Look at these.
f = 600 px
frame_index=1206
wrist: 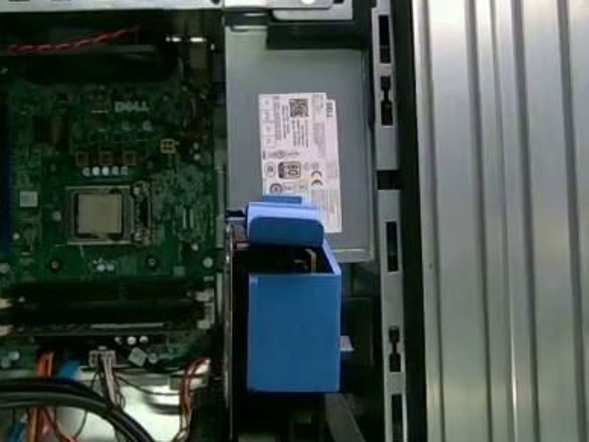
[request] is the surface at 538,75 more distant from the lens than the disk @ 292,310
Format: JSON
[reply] {"answer": true}
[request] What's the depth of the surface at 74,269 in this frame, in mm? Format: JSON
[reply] {"answer_mm": 450}
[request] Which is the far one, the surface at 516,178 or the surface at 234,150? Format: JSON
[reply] {"answer": "surface at 516,178"}
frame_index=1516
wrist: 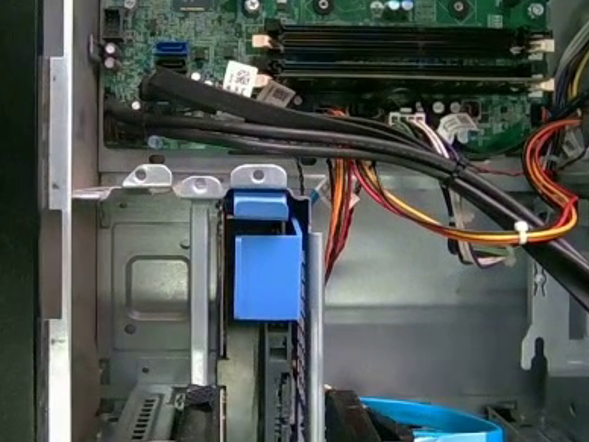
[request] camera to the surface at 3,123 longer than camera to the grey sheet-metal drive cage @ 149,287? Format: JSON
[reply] {"answer": false}
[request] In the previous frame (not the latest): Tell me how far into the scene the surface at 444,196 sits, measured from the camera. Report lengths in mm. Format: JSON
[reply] {"answer_mm": 508}
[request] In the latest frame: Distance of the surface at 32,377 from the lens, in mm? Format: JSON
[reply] {"answer_mm": 165}
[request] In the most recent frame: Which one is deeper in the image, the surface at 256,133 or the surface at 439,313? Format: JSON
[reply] {"answer": "surface at 439,313"}
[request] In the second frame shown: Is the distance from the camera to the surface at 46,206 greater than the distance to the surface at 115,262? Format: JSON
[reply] {"answer": false}
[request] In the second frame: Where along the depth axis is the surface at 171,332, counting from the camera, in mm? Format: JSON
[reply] {"answer_mm": 338}
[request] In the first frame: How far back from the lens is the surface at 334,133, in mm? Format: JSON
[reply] {"answer_mm": 331}
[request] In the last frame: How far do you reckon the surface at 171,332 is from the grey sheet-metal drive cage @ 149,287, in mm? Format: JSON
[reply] {"answer_mm": 29}
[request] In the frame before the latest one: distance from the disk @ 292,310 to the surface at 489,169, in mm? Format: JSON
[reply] {"answer_mm": 420}
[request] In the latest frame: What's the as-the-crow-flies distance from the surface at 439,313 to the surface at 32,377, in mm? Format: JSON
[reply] {"answer_mm": 248}
